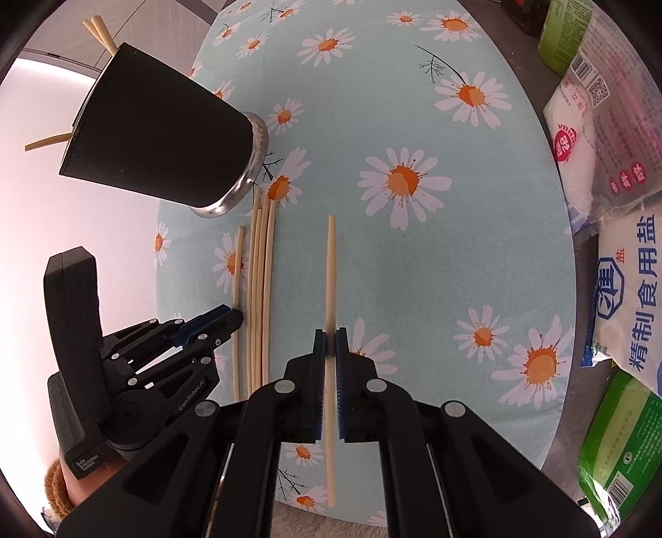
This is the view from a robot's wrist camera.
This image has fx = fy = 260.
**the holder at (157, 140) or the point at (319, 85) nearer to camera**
The holder at (157, 140).

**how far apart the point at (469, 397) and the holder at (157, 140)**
~272 mm.

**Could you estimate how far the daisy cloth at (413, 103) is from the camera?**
~155 mm.

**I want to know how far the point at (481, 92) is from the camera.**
~132 mm.

